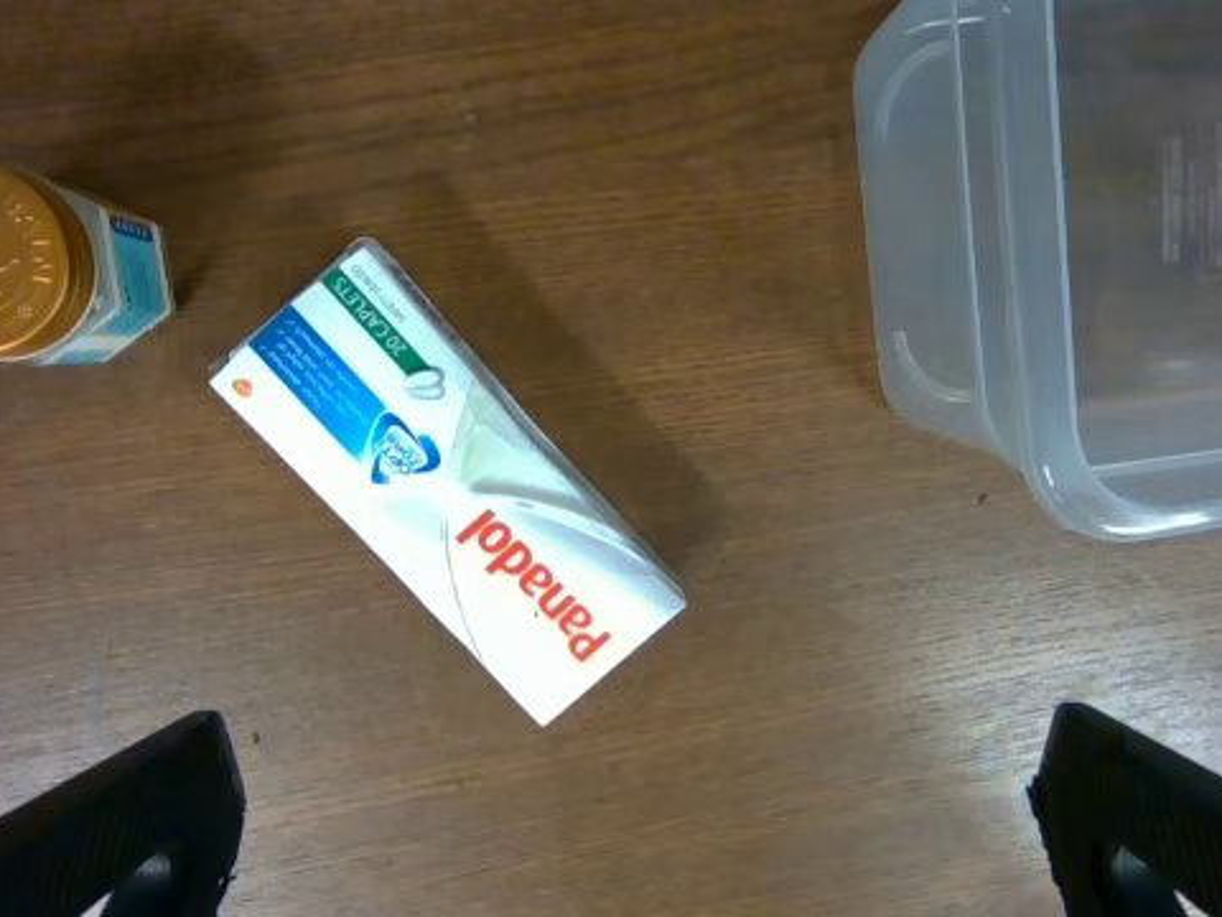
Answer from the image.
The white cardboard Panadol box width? 5.0 centimetres
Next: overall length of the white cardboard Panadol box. 11.8 centimetres
